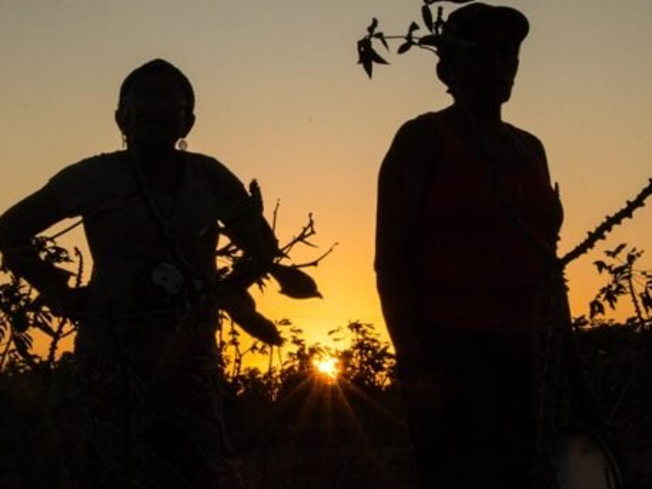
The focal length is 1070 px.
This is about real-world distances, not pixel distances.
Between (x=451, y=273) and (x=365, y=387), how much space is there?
7613 millimetres

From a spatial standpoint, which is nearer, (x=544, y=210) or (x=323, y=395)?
(x=544, y=210)

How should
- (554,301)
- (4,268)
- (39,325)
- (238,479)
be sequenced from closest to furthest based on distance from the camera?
(554,301)
(39,325)
(4,268)
(238,479)

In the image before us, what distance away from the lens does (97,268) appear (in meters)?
2.50

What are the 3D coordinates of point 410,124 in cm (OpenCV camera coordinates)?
(19, -27, 242)

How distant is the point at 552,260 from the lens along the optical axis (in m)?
0.85

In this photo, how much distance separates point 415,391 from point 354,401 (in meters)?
7.57

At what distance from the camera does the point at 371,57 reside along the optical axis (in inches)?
35.6

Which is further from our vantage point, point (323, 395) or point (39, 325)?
point (323, 395)

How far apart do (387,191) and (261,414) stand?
6.53m

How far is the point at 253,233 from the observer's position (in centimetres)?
86

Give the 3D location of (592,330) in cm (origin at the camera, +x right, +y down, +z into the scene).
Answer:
(119, 38, 485)

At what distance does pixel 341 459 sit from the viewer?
13.5 ft

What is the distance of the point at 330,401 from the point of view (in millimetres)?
7675

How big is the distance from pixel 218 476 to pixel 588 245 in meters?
1.60

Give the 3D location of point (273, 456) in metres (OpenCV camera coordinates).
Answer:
(-0.59, 2.40, 11.99)

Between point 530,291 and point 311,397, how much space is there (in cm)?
371

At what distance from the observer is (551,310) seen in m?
0.85

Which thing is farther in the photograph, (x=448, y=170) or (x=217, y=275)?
(x=448, y=170)

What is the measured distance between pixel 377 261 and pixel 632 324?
79.9 inches

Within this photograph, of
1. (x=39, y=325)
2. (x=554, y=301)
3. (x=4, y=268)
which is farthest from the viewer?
(x=4, y=268)

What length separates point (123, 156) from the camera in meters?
0.99

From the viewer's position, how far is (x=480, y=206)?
2.32 metres
